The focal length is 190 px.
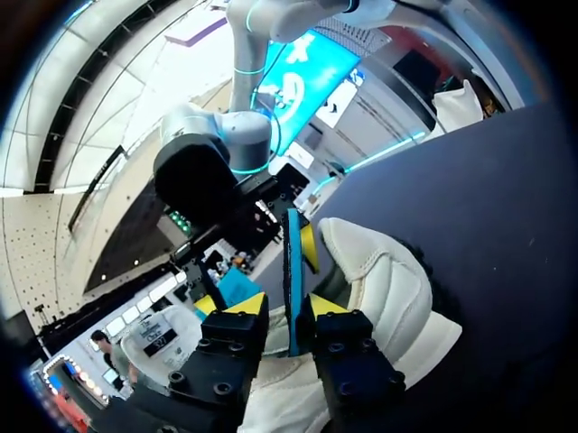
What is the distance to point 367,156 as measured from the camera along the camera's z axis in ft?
13.924

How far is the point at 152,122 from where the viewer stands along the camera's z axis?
12.344 ft

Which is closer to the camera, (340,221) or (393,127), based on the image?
(340,221)

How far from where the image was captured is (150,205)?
15.895 feet

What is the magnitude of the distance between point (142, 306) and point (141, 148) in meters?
4.988

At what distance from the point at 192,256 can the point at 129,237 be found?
6.851 m

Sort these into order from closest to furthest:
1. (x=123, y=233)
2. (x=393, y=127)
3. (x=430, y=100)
(x=430, y=100), (x=393, y=127), (x=123, y=233)

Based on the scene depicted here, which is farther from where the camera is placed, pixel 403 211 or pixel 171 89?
pixel 171 89

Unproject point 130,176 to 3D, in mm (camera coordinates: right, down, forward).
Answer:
(-4552, -1291, 4047)

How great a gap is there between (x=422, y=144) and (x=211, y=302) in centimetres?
51.2

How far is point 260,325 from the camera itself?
0.087 metres

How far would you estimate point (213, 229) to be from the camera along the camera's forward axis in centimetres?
18.1

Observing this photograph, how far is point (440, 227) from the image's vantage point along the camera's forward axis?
6.58 inches

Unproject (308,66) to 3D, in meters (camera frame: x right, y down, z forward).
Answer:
(0.152, -1.128, 1.052)

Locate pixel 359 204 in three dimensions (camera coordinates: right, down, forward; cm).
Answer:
(19.1, -4.4, 48.0)

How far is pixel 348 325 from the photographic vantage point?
7.1cm

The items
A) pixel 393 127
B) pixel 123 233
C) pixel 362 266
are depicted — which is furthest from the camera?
pixel 123 233

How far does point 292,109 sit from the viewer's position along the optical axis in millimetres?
1269

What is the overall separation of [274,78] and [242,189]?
1.464 meters

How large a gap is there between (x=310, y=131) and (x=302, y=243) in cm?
517.9

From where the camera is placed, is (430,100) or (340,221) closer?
(340,221)

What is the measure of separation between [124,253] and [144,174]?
298.6 centimetres

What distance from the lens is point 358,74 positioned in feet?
6.902
